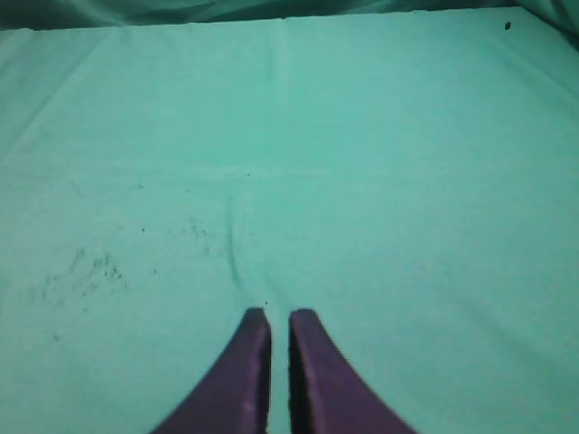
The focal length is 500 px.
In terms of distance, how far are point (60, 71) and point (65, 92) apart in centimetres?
6.2

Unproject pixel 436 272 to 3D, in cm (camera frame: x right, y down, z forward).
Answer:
(8.8, 3.3, 30.7)

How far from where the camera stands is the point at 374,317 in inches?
11.16

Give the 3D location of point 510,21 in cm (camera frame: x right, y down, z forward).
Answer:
(26.0, -23.1, 59.4)

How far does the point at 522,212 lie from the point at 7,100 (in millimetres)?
497

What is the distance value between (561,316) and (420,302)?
7.3 cm

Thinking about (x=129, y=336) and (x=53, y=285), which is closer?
(x=129, y=336)

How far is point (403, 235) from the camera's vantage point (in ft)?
1.088

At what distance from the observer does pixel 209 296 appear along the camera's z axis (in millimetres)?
302

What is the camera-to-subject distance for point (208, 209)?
363 mm

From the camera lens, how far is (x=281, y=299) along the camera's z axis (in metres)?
0.297

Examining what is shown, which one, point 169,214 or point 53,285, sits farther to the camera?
point 169,214

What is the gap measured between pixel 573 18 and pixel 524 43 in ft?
0.186

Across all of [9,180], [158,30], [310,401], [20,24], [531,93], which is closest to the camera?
[310,401]

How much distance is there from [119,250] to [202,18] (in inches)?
18.33

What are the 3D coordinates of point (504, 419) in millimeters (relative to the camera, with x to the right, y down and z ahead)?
(98, 92, 237)

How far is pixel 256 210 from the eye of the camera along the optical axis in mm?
359

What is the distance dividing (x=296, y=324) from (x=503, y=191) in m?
0.300

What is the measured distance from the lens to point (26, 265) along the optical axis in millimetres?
331

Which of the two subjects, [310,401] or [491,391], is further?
[491,391]

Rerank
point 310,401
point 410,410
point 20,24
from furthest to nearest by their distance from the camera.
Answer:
point 20,24, point 410,410, point 310,401

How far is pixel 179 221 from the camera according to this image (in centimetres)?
35.6

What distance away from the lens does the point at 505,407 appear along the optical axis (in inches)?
9.49
